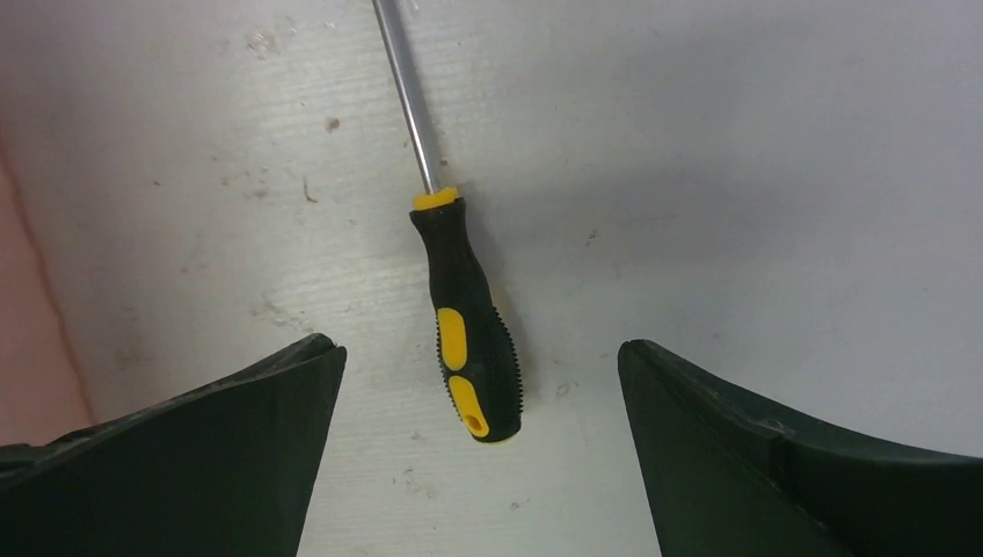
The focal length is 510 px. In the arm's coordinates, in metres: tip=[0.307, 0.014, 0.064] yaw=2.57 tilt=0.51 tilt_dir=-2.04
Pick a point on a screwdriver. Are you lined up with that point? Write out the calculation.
Screwdriver: at (475, 351)
Where the gripper would land: (484, 292)
Gap right in the image ≈ -0.002 m
Gap up in the image ≈ -0.020 m
Image right, in the arm's axes = (cos(yaw), sin(yaw)) = (cos(2.57), sin(2.57)) = (-0.841, 0.541)
Image up, in the arm's axes = (-sin(yaw), cos(yaw)) = (-0.541, -0.841)
Move = gap right × image right + gap up × image up = -0.002 × (-0.841, 0.541) + (-0.020) × (-0.541, -0.841) = (0.013, 0.016) m
Goal = tip + move = (0.307, 0.014) + (0.013, 0.016) = (0.320, 0.030) m
Distance to move = √(0.013² + 0.016²) = 0.021 m
Lined up (within 0.02 m)? 0.021 ≥ 0.02, so no
